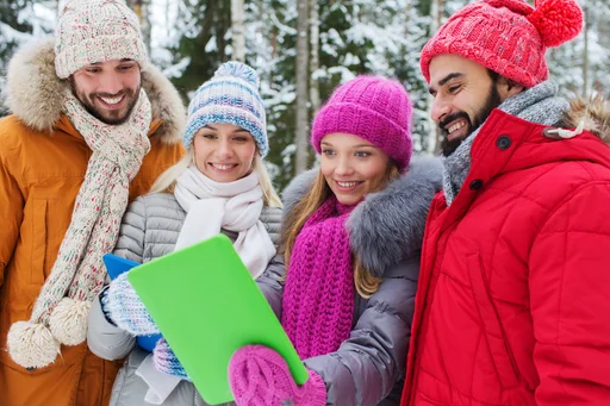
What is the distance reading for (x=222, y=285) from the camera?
1.44m

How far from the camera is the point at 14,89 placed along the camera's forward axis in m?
2.45

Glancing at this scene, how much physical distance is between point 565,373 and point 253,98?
6.17 feet

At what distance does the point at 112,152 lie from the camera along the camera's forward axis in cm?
251

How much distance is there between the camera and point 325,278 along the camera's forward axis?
215 cm

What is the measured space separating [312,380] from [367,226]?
61 centimetres

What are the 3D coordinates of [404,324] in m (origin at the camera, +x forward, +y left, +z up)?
(1.95, -0.37, -0.45)

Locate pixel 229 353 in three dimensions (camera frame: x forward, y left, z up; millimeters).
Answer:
(1607, 230, -455)

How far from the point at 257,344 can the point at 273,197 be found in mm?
1363

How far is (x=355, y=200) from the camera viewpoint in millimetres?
2341

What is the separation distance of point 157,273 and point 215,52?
894 cm

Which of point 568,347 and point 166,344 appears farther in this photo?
point 166,344

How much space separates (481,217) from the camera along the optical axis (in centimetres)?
160

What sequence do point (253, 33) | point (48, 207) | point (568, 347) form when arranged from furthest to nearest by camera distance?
point (253, 33) → point (48, 207) → point (568, 347)

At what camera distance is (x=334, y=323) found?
2094 millimetres

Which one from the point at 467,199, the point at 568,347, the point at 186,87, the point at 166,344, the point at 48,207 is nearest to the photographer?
the point at 568,347

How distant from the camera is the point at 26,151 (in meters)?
2.41

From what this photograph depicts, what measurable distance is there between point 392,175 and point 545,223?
96 cm

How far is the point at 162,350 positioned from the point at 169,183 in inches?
35.5

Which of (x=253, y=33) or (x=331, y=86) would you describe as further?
(x=253, y=33)

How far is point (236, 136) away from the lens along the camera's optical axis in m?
2.61

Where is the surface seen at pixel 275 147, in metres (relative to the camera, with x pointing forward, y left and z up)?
(10.94, 0.61, 1.17)

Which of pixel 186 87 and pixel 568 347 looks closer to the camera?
pixel 568 347
